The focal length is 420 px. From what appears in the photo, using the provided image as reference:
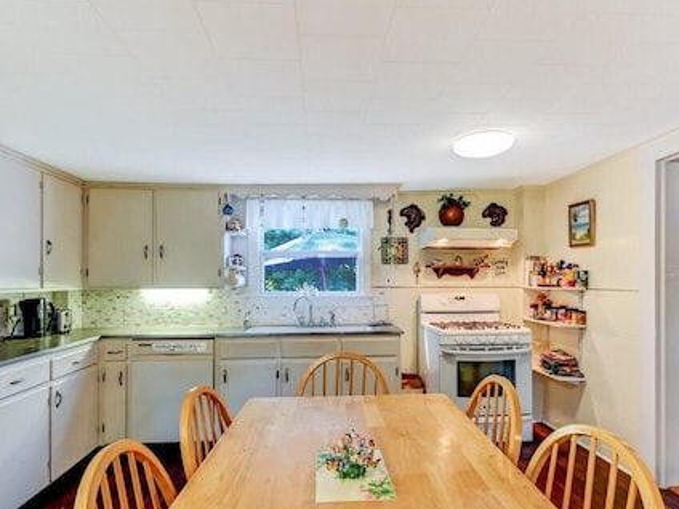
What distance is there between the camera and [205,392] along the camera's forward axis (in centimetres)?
167

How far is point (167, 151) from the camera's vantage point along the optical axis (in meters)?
2.75

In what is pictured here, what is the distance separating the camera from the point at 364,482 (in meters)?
1.19

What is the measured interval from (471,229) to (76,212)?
3248 mm

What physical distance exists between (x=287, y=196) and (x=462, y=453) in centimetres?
285

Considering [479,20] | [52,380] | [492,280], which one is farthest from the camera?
[492,280]

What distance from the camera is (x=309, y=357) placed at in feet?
10.8

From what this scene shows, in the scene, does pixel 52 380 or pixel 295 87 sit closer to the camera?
pixel 295 87

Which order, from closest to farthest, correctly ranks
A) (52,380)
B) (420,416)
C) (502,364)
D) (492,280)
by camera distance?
(420,416), (52,380), (502,364), (492,280)

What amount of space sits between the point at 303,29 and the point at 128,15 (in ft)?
1.80

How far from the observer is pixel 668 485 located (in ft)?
8.21

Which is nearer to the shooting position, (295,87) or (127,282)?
(295,87)

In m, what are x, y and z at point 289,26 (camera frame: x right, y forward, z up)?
(-0.17, 1.43, 0.75)

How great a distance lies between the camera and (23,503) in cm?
234

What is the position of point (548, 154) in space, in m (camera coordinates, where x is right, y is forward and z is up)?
(1.41, 2.86, 0.67)

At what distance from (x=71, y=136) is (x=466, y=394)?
10.4 feet

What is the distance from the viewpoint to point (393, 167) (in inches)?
125

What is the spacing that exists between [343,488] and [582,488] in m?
2.17

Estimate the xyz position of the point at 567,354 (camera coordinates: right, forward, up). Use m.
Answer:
(1.84, 3.35, -0.81)

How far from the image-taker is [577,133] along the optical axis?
2461 mm

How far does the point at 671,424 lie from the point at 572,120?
1929mm

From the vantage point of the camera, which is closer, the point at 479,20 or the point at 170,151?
the point at 479,20

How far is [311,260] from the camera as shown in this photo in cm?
399
